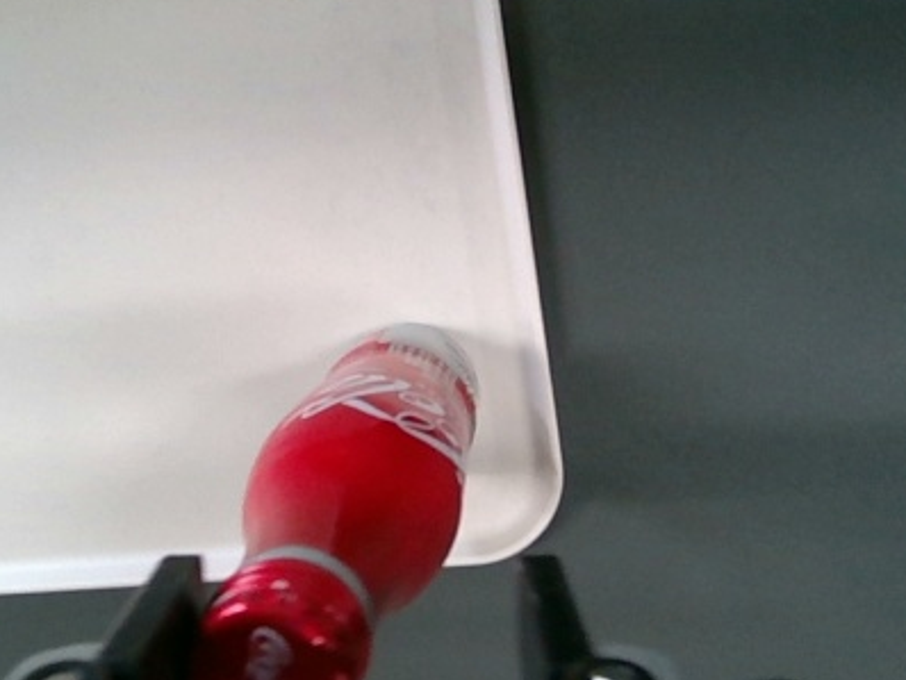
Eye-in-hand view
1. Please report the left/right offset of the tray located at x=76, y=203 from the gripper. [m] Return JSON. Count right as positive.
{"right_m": -0.114}
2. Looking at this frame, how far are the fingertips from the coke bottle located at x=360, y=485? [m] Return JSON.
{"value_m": 0.023}
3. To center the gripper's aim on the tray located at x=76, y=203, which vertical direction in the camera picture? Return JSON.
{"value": "up"}
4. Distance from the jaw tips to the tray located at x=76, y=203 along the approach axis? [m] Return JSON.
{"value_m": 0.180}
